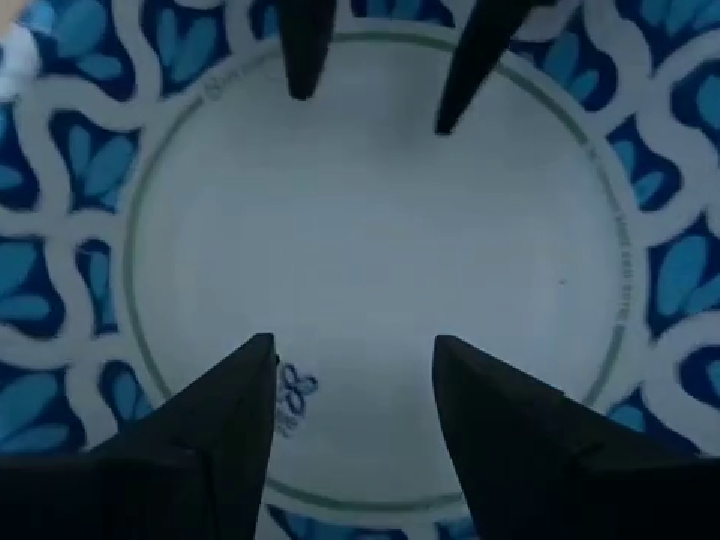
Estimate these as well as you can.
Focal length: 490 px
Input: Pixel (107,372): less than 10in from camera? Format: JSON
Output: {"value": true}
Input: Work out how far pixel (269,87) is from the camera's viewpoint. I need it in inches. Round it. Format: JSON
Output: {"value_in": 6}
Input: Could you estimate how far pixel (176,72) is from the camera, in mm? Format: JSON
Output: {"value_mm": 134}
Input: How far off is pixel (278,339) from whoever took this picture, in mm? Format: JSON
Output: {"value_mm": 127}
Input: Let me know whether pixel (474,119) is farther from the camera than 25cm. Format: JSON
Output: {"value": false}
